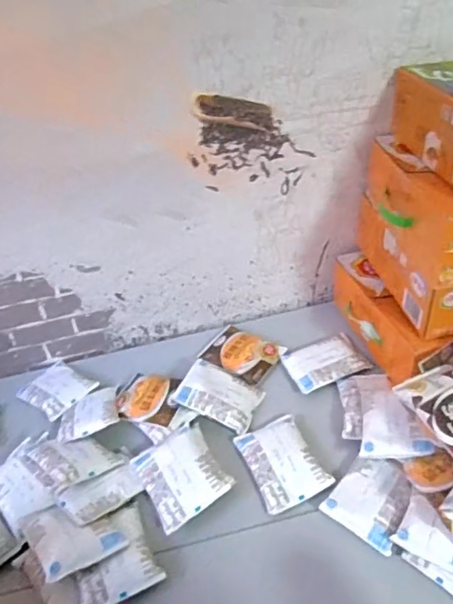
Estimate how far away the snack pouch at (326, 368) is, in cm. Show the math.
Edges: (290, 377), (357, 350)
Physical size ≈ 12.4 cm
Size in the image = √((357 - 290)² + (377 - 350)²) = 72 px
Focal length ≈ 520 px
Depth = focal length · physical size / size in the image = 520 · 12.4 / 72 = 89.6 cm
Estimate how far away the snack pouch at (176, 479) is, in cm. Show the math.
Edges: (162, 527), (234, 480)
Physical size ≈ 12.4 cm
Size in the image = √((234 - 162)² + (527 - 480)²) = 86 px
Depth = focal length · physical size / size in the image = 520 · 12.4 / 86 = 75.0 cm
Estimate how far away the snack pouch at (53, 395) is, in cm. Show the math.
Edges: (16, 395), (99, 383)
Physical size ≈ 14.7 cm
Size in the image = √((99 - 16)² + (395 - 383)²) = 84 px
Depth = focal length · physical size / size in the image = 520 · 14.7 / 84 = 91.0 cm
